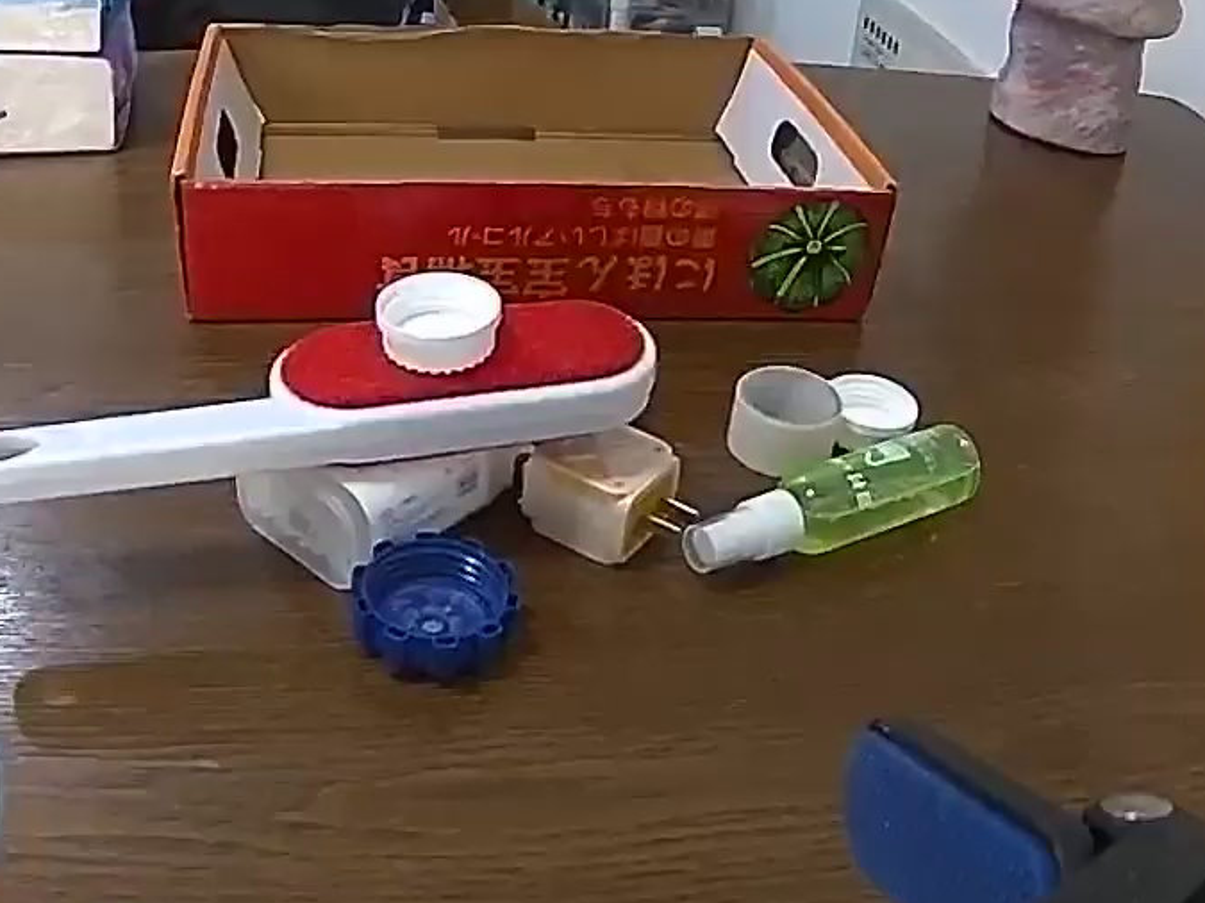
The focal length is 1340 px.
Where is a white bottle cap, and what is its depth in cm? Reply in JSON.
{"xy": [436, 318], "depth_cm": 44.3}
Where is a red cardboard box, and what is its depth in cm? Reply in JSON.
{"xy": [645, 206], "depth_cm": 58.2}
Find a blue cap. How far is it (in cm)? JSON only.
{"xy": [436, 609], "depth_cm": 43.7}
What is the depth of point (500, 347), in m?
0.450
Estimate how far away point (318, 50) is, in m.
0.763
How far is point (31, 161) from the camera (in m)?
0.752
